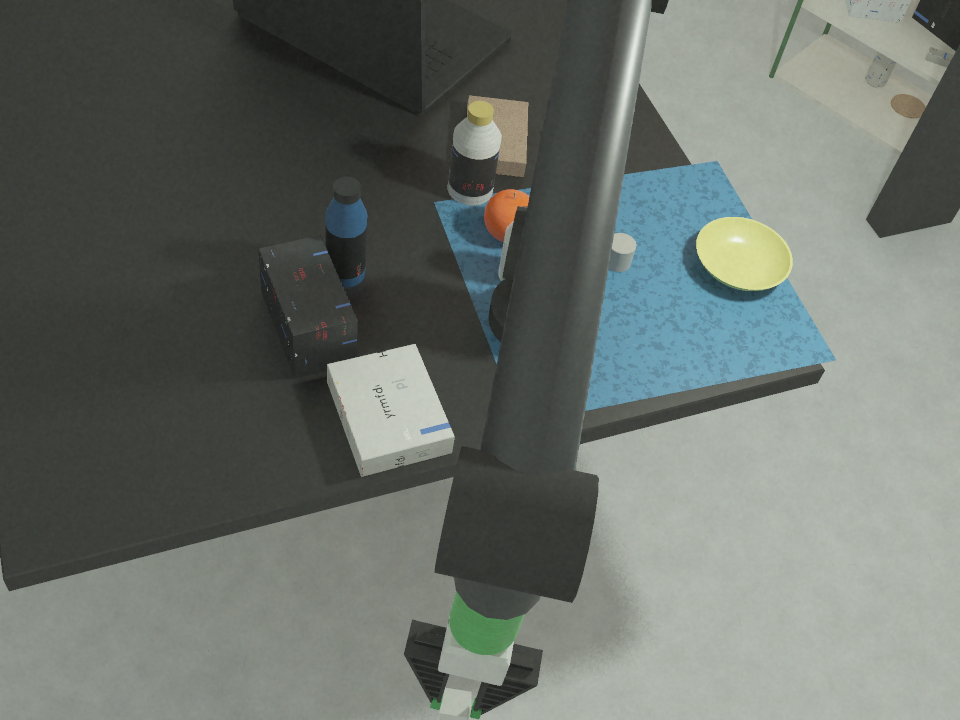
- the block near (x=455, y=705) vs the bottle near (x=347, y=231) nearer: The block.
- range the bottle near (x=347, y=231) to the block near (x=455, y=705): 56 cm.
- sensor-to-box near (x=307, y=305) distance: 121 cm.
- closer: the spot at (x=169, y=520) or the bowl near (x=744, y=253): The spot at (x=169, y=520).
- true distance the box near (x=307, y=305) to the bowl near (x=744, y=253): 57 cm.
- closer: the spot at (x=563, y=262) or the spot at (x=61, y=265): The spot at (x=563, y=262).
